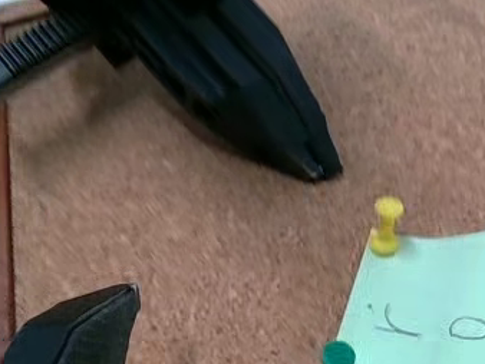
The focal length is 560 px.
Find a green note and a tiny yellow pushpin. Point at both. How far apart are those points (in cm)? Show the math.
Green note: at (434, 327), depth ≈ 12.6 cm
Tiny yellow pushpin: at (383, 241), depth ≈ 13.9 cm
Offset in the image plane ≈ 2.2 cm
Depth offset = 13.9 - 12.6 = 1.3 cm
Distance = sqrt(offset in the image plane^2 + depth offset^2) = sqrt(2.2^2 + 1.3^2) = 2.6 cm
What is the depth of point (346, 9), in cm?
21.8
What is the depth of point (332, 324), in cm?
13.0
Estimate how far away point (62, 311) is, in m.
0.085
